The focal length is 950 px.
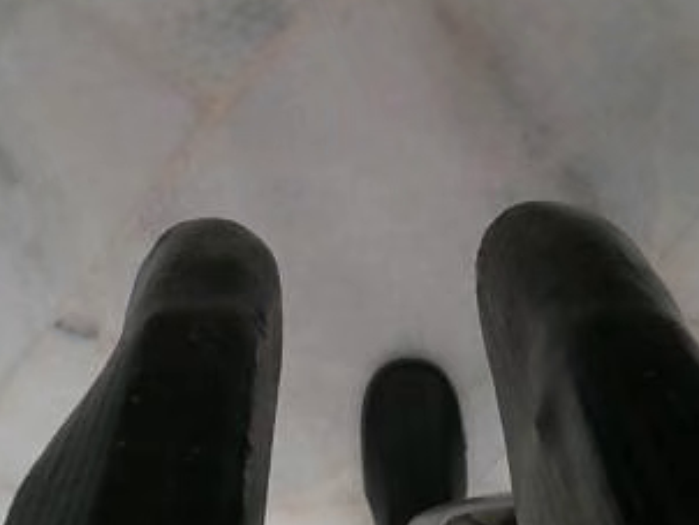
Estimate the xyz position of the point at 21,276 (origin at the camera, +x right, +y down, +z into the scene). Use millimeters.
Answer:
(-229, 10, 655)

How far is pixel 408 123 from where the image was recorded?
0.648 m

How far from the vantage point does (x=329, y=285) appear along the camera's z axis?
2.141ft

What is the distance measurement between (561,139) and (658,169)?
69mm

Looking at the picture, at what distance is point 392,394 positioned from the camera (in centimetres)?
63.9

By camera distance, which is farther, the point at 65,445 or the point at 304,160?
the point at 304,160

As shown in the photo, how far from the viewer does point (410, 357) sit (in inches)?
25.78

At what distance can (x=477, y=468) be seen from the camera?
25.97 inches

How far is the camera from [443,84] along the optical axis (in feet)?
2.124

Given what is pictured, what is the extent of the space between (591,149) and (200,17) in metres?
0.284

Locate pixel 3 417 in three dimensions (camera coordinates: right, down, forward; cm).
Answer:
(-24.3, 10.9, 66.0)

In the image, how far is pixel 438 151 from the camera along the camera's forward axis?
2.130ft

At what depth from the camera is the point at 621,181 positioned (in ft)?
2.137

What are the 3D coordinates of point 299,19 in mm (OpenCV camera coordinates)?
(-35, -168, 645)

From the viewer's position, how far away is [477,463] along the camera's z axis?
0.659m

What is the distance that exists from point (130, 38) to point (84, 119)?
6.5cm

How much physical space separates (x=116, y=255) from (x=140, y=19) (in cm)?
16.5

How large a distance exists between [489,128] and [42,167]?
31.1 centimetres

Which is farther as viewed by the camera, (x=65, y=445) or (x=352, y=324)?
(x=352, y=324)

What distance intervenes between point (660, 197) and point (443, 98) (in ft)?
0.536
